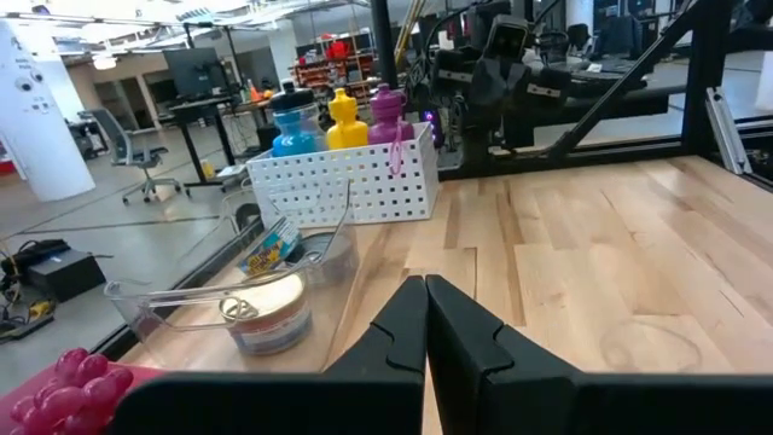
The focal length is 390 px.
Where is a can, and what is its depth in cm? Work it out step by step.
Location: (267, 309)
Endpoints: (231, 334), (304, 298)
Apparent size = √((304 - 231)² + (334 - 298)²) = 81 px
Physical size ≈ 7.2 cm
Distance = focal length × physical size / apparent size = 390 × 7.2 / 81 = 34.7 cm
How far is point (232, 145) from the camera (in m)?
5.099
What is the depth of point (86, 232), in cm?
386.2
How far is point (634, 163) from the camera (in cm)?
66.5
